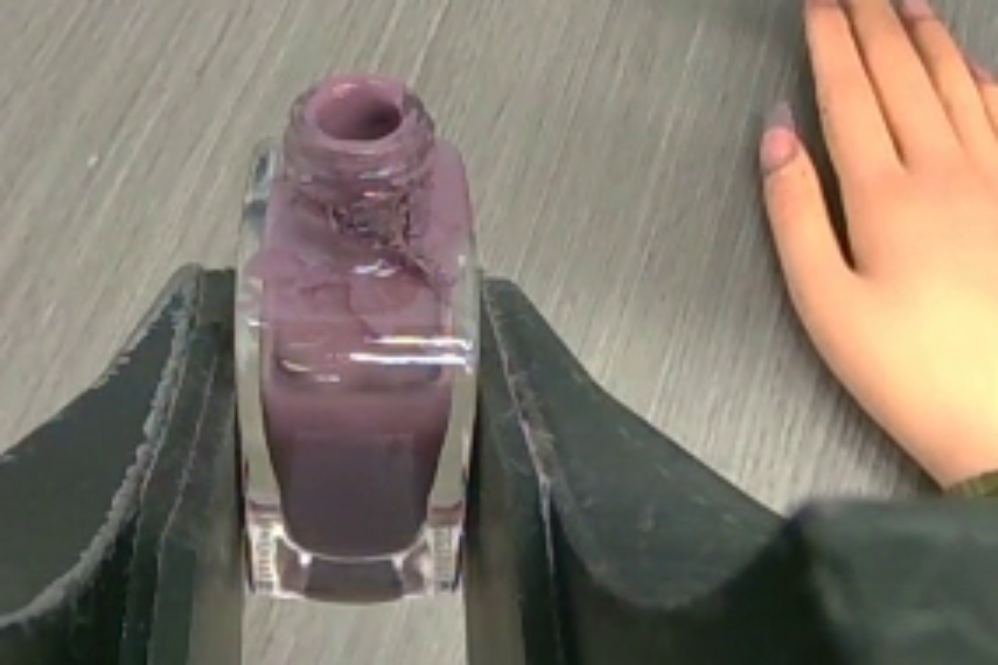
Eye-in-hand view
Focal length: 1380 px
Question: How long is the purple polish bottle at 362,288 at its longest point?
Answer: Around 4.6 cm.

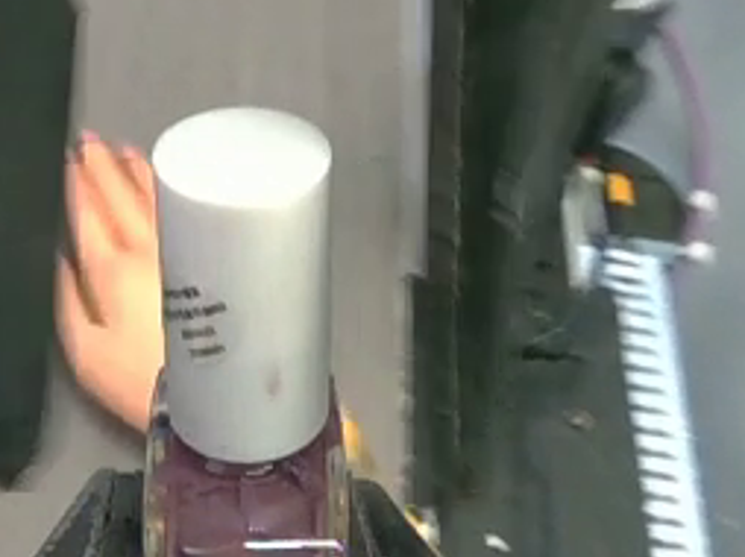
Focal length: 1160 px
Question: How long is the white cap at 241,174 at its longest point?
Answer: Around 3.2 cm.

